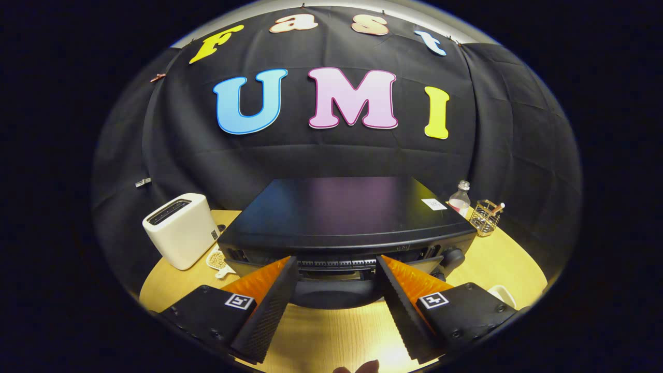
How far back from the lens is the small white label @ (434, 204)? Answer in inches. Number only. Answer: 8.8
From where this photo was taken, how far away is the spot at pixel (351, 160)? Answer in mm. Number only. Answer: 677
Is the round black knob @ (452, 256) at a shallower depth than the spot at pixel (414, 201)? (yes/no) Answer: Yes
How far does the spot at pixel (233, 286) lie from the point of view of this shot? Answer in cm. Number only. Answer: 8.1
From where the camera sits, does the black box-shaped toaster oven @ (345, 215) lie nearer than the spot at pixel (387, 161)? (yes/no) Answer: Yes
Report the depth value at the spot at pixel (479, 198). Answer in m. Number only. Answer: 0.773
